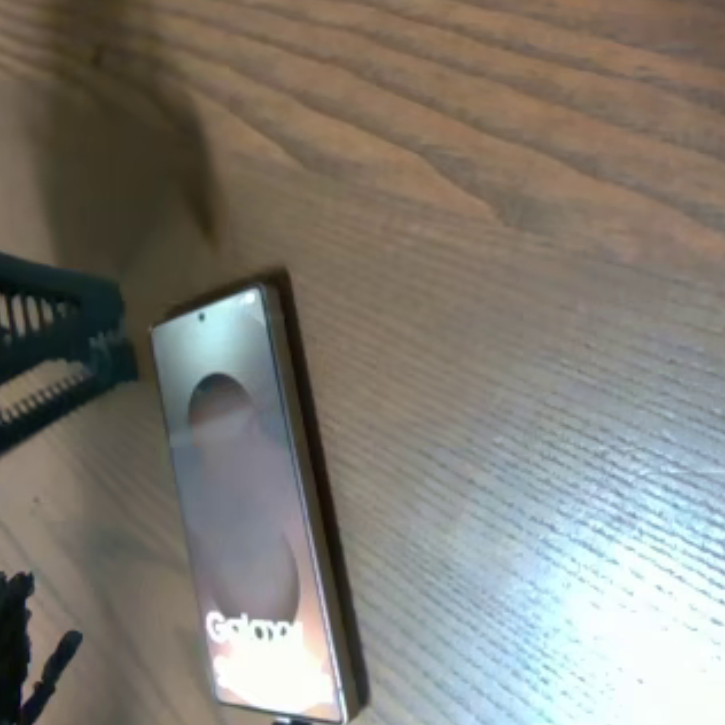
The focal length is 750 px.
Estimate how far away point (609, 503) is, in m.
0.21
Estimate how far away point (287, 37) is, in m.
0.27
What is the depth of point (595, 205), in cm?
20.5
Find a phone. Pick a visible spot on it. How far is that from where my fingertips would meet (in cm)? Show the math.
Where the fingertips would meet: pixel (367, 616), depth ≈ 9.5 cm
Phone: pixel (221, 345), depth ≈ 28.7 cm
Ahead = object depth − fingertip depth = 28.7 − 9.5 = 19.2 cm
Right of the fingertips ≈ -5.7 cm
Down from the fingertips ≈ -3.4 cm
Total distance = √(ahead² + right² + down²) = √(19.2² + (-5.7)² + (-3.4)²) = 20.3 cm
